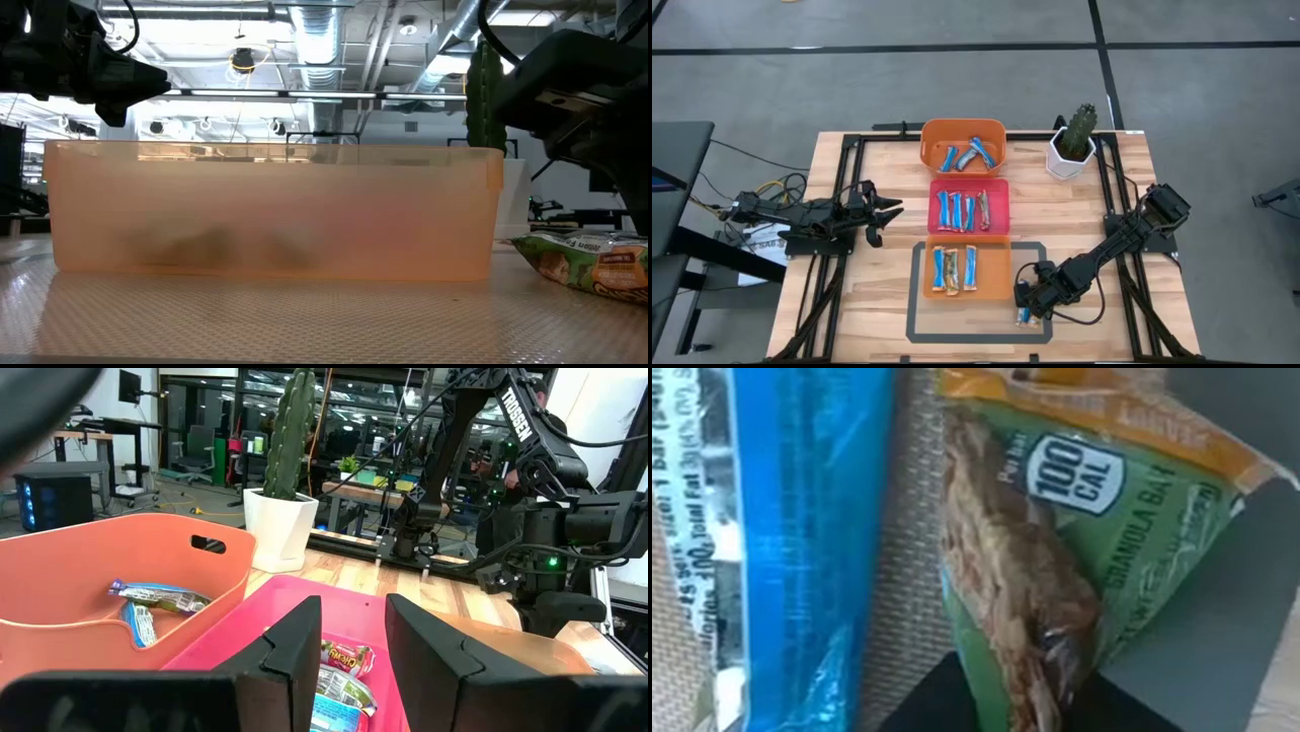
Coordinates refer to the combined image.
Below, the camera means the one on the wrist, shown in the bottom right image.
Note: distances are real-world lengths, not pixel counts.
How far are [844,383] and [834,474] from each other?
0.013m

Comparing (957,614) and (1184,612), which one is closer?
(957,614)

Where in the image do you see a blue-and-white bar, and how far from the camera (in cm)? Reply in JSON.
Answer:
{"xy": [765, 503], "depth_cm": 8.7}

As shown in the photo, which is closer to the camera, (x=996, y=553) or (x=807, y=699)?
(x=996, y=553)

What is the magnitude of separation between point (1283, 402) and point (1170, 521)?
2.5cm

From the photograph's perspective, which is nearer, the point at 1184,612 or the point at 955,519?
the point at 955,519

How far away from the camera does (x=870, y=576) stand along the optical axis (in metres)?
0.102

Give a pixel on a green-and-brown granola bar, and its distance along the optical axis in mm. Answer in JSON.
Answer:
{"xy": [1071, 544], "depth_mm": 79}

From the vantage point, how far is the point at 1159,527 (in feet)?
0.257

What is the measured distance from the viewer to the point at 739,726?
0.341 feet

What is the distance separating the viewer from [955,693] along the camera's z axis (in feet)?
0.286

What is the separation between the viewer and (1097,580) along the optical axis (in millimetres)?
80

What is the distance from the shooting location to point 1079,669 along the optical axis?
8.1 centimetres

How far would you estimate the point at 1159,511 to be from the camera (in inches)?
3.06

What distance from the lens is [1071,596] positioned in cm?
7.9

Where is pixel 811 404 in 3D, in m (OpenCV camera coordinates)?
(-0.022, -0.019, 0.085)

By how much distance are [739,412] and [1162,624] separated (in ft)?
0.233

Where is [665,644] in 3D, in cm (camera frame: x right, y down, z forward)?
(-6.3, 1.9, 12.7)

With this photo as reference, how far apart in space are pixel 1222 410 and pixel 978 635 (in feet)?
0.149
